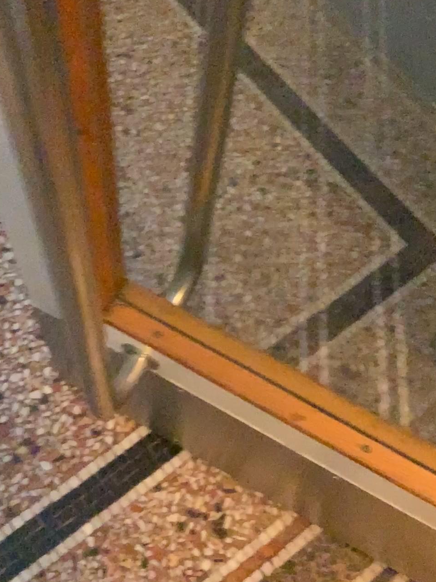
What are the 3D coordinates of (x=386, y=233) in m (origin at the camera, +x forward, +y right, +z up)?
(1.35, 0.31, 0.11)

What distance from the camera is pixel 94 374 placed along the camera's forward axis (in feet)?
1.97

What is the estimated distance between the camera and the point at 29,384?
3.87 ft

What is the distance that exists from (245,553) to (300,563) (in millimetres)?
81

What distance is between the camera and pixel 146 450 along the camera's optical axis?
1154mm

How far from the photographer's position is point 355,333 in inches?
49.8

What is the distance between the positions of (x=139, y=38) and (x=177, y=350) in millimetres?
937

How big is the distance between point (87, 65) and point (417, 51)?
114 centimetres

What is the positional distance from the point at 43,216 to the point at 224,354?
1.00ft

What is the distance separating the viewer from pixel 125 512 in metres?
1.11

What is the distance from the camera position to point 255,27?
5.04ft

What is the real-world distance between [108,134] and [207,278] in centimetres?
72

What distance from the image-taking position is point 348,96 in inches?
57.8

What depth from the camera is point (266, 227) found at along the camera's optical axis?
133 cm

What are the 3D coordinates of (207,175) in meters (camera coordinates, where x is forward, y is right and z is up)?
(0.70, -0.01, 0.11)

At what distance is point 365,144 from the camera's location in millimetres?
1423

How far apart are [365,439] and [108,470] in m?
0.52

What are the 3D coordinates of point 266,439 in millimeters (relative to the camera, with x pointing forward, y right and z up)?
(882, 57, -176)
